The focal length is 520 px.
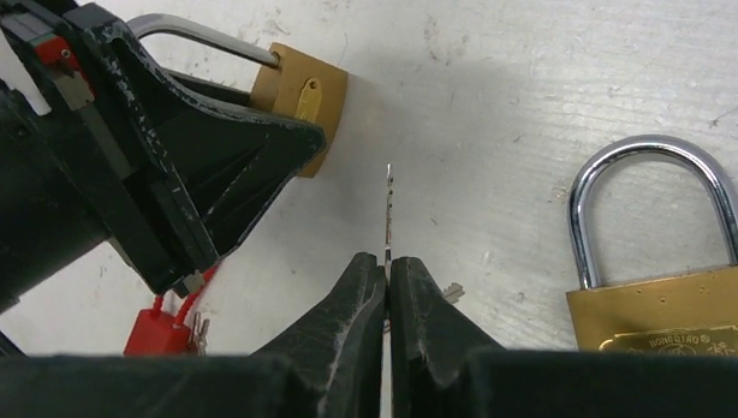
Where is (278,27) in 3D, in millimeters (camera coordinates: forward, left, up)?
(292, 50, 102)

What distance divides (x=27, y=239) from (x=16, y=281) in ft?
0.05

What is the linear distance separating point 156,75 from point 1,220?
61mm

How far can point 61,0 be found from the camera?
0.537 ft

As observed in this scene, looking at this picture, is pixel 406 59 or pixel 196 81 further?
pixel 406 59

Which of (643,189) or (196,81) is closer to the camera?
(643,189)

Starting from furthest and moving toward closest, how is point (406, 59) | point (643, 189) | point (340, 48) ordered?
point (340, 48) → point (406, 59) → point (643, 189)

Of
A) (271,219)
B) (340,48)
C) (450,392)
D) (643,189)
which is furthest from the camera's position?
(271,219)

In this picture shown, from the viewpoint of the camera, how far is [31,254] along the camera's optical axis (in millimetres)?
161

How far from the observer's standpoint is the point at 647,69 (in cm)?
18.5

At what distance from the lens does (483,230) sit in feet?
0.72

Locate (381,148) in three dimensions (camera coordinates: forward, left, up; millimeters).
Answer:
(251, -6, 29)

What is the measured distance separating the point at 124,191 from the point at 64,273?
0.32m

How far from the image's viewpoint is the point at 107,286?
0.39 metres

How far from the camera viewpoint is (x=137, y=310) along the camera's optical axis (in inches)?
14.35

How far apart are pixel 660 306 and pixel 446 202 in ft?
0.31

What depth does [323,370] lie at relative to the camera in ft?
0.23

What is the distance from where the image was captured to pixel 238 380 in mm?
35

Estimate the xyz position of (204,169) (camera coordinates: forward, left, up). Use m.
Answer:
(0.202, 0.062, 0.015)

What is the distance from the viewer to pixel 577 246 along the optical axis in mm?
191

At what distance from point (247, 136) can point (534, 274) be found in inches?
5.06

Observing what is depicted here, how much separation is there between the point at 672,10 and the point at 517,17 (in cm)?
5.9

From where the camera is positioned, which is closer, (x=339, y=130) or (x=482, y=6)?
(x=482, y=6)
